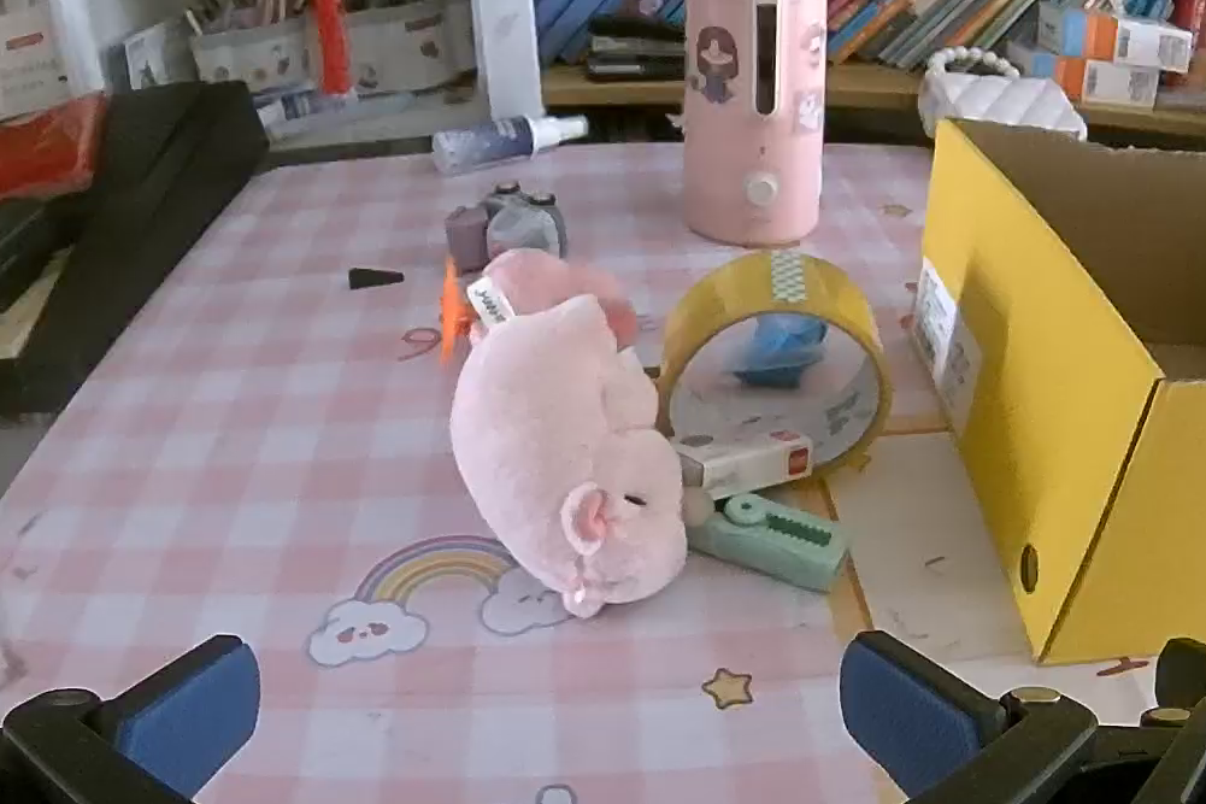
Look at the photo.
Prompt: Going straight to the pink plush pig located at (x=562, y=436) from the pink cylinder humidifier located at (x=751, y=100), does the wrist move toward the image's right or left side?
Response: left

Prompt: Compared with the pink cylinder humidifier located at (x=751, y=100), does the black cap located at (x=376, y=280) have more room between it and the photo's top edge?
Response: yes

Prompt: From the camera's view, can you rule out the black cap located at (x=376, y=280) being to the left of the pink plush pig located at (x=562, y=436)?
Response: no

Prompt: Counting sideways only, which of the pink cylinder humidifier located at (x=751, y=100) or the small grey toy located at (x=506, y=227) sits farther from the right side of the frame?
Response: the small grey toy

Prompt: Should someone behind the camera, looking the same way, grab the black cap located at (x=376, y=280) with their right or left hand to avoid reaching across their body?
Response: left

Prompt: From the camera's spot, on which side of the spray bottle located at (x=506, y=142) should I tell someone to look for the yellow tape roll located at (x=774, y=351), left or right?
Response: right

